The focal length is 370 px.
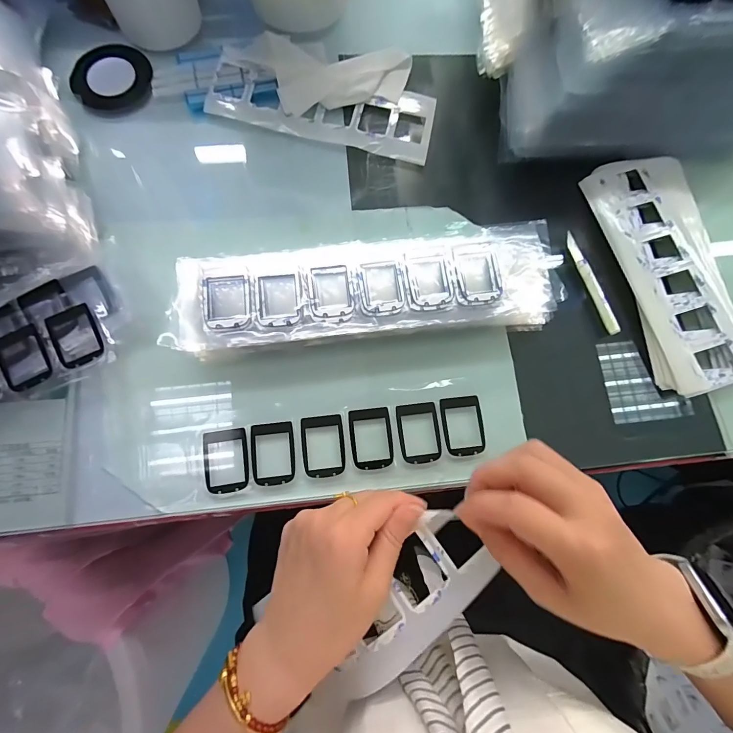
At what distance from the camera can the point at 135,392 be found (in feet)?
1.05

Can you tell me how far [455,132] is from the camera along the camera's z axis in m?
0.48

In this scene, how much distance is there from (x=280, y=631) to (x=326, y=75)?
0.49 m

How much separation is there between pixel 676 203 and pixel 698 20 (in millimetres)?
162

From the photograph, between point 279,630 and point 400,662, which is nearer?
point 279,630

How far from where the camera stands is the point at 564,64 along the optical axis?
0.31 metres

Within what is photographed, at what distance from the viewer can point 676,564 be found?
0.781ft

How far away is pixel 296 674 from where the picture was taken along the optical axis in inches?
8.23

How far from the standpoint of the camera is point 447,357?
34.6 cm

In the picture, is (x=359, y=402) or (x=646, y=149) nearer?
(x=359, y=402)

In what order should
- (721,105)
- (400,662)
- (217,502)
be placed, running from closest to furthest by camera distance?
(400,662) < (217,502) < (721,105)

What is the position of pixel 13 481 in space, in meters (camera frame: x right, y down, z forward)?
(-0.287, 0.094, 0.300)

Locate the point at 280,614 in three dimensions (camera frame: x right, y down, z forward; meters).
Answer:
(-0.052, 0.150, 0.224)

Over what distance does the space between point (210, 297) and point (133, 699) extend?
49.2 cm

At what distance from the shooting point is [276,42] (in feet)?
1.28

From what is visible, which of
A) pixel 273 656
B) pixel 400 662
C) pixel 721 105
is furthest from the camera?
pixel 721 105

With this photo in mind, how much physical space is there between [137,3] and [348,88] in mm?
233

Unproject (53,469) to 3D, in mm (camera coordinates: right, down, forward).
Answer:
(-259, 85, 305)

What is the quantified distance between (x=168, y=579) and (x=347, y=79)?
71.8cm

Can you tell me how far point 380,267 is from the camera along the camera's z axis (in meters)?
0.31

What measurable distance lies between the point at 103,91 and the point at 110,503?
1.352 ft

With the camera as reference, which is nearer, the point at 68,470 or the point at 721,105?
the point at 68,470

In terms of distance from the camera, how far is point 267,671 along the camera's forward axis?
0.690 feet
